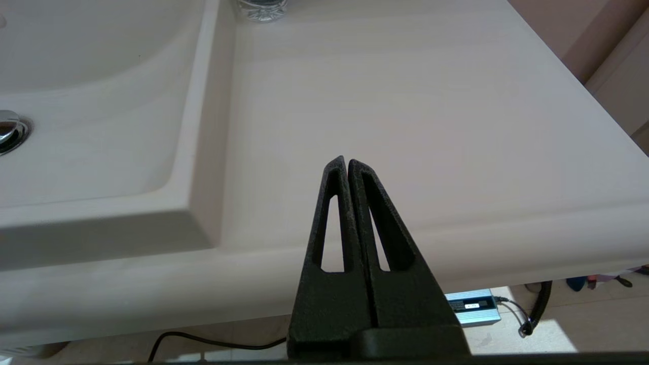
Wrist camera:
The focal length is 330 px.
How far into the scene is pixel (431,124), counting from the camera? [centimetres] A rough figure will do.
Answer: 33 centimetres
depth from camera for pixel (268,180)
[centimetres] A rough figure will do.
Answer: 29 centimetres
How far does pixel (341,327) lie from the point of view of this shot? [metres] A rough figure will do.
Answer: 0.07 metres
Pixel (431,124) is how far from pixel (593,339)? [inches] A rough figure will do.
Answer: 38 inches
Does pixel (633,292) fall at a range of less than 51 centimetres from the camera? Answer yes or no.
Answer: No
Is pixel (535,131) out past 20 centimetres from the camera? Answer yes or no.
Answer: Yes
